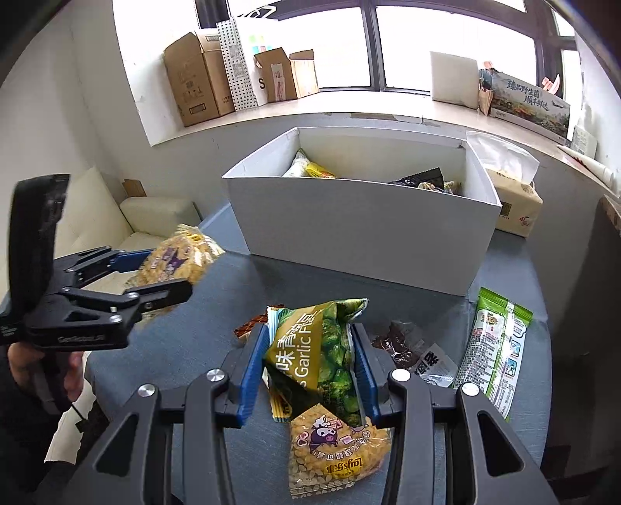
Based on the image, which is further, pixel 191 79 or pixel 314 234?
pixel 191 79

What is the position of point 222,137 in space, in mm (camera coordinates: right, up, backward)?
(-227, 359, -554)

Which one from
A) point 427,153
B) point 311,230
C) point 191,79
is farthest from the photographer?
point 191,79

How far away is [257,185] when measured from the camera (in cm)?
23.5

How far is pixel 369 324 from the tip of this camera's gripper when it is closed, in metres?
0.120

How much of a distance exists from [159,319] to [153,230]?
2.925 feet

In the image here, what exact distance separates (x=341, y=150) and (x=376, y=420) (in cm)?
39.2

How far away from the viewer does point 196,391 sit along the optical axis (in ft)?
0.216

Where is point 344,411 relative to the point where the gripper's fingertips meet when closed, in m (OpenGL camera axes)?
(0.015, -0.024, 0.042)

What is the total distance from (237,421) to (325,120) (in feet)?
1.675

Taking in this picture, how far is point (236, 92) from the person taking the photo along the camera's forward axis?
2.212 ft

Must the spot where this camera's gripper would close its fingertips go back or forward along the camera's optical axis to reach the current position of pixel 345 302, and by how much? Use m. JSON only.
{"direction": "back", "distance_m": 0.026}

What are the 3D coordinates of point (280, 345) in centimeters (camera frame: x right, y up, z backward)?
(-1.2, -3.4, -10.2)

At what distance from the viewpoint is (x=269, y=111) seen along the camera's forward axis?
54.1 cm

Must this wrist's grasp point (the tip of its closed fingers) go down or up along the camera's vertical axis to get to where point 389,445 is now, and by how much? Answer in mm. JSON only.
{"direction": "down", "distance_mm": 92}

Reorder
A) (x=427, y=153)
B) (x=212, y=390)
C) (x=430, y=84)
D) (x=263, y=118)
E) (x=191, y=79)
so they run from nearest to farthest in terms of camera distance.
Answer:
(x=212, y=390) → (x=427, y=153) → (x=263, y=118) → (x=430, y=84) → (x=191, y=79)

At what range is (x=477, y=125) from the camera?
1.049 feet

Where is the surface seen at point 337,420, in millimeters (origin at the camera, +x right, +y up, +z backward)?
(24, -114, -154)

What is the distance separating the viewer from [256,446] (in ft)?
0.528

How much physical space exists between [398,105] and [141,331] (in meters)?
0.680

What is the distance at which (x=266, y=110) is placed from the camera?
58.3 cm

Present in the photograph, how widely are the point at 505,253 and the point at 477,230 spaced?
164 mm

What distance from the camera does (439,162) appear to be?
0.304 m

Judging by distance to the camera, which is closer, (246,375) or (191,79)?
(246,375)

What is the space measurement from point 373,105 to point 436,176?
0.319 m

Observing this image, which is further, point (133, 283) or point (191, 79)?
point (191, 79)

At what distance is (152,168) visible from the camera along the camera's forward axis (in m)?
0.782
